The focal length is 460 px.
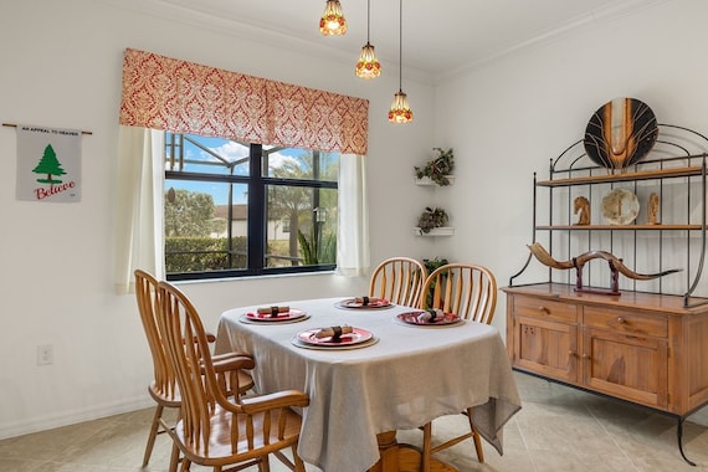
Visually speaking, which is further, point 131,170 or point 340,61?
point 340,61

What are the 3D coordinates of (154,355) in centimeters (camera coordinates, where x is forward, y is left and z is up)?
(204, 86, -52)

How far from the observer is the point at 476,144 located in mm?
4183

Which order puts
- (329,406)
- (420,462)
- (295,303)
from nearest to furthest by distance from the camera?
(329,406), (420,462), (295,303)

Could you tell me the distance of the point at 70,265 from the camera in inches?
114

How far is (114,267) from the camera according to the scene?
3012 mm

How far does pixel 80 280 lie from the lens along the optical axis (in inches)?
115

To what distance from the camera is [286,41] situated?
11.9 ft

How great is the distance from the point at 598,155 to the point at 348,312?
2045 millimetres

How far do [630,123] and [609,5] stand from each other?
2.77 ft

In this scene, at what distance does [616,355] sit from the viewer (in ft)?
8.49

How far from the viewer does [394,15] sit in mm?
3274

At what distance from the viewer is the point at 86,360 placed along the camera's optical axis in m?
2.95

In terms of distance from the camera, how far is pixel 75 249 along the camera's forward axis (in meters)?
2.90

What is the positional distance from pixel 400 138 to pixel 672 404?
2951 mm

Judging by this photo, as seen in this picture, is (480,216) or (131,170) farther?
(480,216)

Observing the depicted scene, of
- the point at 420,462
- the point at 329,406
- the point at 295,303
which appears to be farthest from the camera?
the point at 295,303

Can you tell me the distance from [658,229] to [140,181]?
3215 millimetres

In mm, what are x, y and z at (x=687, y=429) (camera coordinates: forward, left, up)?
(2678, -1969, -1140)

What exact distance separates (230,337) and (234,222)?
1.50m

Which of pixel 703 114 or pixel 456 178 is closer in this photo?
pixel 703 114

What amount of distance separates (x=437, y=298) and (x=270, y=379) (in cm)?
127

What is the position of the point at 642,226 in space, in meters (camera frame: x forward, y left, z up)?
(2.76, -1.76, 0.06)
